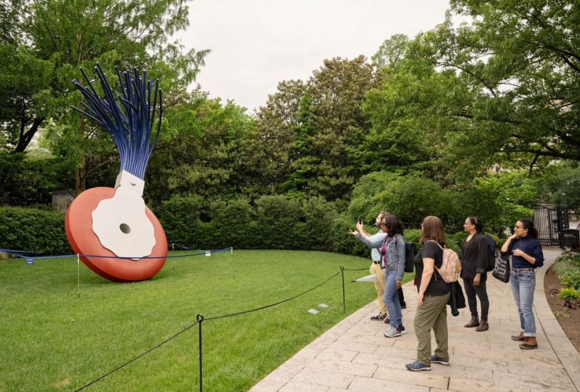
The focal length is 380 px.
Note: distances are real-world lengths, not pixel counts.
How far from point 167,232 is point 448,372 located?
17.7 meters

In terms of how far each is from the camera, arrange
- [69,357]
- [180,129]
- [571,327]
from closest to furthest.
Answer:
[69,357]
[571,327]
[180,129]

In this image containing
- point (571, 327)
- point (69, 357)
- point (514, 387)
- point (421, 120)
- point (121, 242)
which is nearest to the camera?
point (514, 387)

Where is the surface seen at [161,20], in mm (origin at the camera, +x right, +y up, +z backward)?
(-6400, 8769, -18845)

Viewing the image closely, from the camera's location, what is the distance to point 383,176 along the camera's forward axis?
56.9 ft

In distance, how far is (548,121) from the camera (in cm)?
963

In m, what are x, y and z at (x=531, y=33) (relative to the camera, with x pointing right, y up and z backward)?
(5.63, 3.80, -9.05)

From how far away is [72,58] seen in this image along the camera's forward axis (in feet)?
55.8

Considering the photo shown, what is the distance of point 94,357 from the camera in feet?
15.4

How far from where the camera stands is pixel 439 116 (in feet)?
39.2

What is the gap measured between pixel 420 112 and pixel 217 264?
8648mm

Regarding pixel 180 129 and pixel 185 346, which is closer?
pixel 185 346

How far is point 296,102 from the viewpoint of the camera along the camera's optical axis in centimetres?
2508

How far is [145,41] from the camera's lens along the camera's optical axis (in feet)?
61.9

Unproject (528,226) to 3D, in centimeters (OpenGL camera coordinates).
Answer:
(322, -40, -528)

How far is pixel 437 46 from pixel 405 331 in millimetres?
8945

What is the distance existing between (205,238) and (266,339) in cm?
1524

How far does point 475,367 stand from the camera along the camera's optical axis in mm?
4457

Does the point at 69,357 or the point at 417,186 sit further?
the point at 417,186

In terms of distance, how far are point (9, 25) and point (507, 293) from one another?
22231mm

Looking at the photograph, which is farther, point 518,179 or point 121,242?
point 518,179

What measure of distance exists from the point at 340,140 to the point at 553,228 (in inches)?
538

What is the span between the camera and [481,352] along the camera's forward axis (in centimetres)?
499
